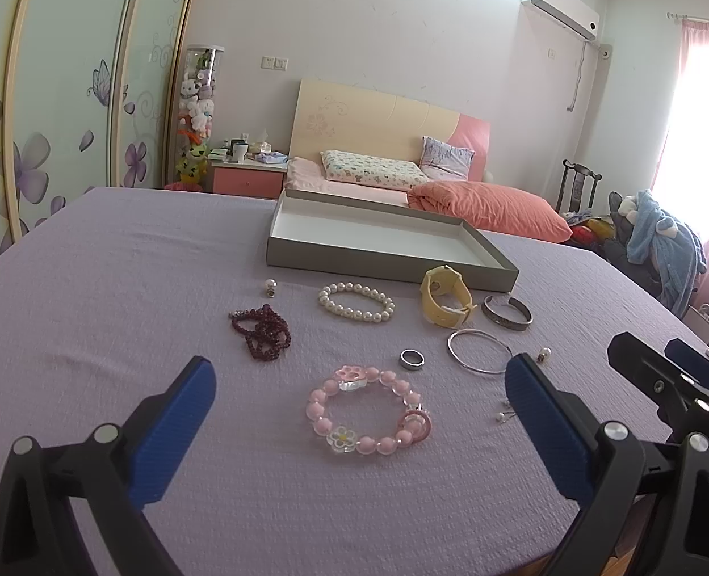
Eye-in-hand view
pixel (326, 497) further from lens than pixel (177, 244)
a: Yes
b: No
b
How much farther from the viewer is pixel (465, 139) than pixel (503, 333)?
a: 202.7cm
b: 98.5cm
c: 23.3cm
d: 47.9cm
a
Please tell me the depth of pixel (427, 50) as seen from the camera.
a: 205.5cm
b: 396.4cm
a
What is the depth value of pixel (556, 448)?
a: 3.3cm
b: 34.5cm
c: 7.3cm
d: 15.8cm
c
